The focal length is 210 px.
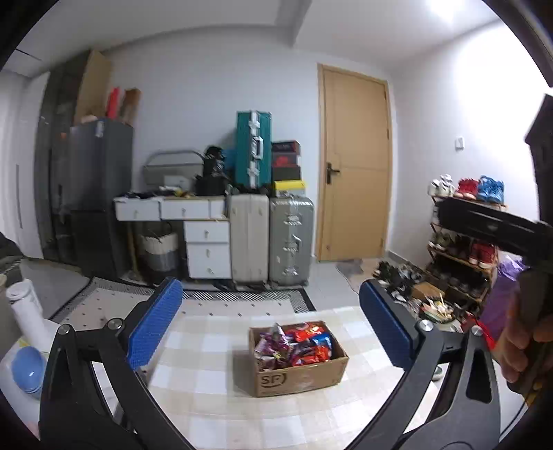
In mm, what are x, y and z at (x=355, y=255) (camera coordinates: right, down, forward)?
(1049, 452, 2486)

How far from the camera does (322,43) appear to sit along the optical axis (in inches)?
69.88

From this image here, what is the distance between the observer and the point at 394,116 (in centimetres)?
224.4

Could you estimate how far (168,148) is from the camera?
195.7 centimetres

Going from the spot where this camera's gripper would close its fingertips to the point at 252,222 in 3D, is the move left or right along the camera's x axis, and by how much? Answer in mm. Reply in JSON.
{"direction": "left", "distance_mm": 149}

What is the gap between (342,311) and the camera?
2.722 feet

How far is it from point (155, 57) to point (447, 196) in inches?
135.25

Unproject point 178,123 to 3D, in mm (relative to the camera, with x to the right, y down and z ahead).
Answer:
(-979, -1013, 1933)

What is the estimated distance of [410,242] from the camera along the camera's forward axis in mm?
2098

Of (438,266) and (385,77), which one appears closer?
(438,266)

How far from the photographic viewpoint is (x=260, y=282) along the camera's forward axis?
5.958 feet

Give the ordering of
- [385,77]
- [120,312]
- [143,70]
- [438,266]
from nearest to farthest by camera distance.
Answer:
[120,312], [438,266], [143,70], [385,77]

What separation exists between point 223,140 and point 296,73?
3.816 ft

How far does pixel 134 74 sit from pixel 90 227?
1.859m

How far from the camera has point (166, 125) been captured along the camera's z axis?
1.914m

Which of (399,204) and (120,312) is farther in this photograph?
(399,204)

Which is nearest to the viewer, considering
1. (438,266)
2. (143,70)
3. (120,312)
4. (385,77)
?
(120,312)

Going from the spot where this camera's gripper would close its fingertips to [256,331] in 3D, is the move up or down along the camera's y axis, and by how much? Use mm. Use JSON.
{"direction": "down", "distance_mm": 304}

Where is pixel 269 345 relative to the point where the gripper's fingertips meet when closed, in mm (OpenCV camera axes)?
(-4, 304, 373)

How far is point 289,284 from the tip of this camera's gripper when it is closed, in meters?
1.776

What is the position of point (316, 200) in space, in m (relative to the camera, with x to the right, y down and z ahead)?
(0.501, -0.210, 2.294)

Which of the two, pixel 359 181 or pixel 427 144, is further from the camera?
pixel 359 181

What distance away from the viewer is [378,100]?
222.5 cm

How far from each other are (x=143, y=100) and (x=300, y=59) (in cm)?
188.6

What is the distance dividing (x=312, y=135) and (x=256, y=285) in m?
1.649

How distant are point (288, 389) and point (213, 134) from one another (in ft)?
7.089

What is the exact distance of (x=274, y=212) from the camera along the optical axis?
1707 mm
